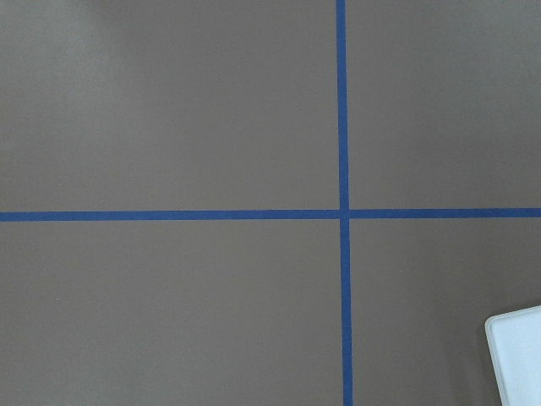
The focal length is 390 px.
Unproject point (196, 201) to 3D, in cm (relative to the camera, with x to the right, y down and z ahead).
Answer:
(-8.1, -0.4, 42.6)

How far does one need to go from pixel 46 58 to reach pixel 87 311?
0.284 m

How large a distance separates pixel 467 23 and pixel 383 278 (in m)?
0.297

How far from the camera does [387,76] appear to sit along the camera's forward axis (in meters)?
0.431

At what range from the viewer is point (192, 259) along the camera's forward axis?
1.386ft

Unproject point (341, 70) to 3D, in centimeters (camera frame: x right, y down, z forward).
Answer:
(7.7, -14.8, 43.3)

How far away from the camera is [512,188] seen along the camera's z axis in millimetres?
422

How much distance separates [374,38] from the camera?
43.4cm

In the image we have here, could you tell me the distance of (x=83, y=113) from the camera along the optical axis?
1.423ft

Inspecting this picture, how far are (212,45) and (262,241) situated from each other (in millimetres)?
224

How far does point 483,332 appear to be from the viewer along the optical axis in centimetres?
41.3

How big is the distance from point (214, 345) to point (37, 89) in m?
0.343

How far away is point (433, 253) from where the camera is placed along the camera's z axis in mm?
419

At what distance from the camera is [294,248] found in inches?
16.59

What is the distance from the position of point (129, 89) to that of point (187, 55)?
74mm

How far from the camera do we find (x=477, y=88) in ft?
1.408

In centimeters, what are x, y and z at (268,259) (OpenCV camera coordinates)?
(-0.3, 5.8, 42.1)

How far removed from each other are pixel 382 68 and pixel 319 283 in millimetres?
244
